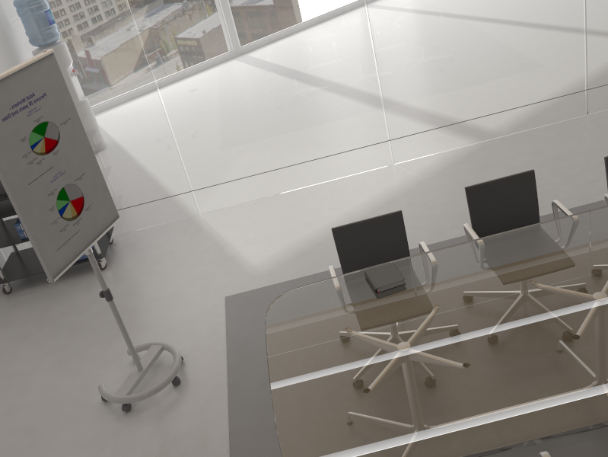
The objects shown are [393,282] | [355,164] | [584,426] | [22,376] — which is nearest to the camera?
[584,426]

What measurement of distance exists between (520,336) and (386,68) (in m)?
3.55

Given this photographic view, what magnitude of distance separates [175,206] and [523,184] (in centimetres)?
339

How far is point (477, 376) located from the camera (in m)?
2.74

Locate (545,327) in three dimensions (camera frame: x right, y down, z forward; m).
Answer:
(1.04, 0.43, 2.90)

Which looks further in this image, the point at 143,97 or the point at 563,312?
the point at 143,97

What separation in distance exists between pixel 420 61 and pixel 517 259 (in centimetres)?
301

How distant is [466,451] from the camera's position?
2.44 meters

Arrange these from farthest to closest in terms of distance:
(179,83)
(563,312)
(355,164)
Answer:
1. (355,164)
2. (179,83)
3. (563,312)

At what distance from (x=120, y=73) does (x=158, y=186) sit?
1.07 metres

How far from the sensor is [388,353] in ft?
9.80

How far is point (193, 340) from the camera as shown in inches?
182

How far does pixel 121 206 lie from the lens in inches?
245

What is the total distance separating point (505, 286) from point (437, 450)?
1.03 metres

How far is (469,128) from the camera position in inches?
247

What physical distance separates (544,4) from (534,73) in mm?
601

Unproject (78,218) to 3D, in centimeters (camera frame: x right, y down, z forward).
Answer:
(-127, -5, 379)

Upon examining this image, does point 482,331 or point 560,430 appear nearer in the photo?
point 560,430

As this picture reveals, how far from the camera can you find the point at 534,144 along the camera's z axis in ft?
19.9

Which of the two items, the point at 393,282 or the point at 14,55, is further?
the point at 14,55

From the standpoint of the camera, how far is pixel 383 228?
3.92m

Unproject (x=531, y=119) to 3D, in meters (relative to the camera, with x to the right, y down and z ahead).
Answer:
(2.12, -1.01, 6.30)

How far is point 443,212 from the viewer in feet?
17.7
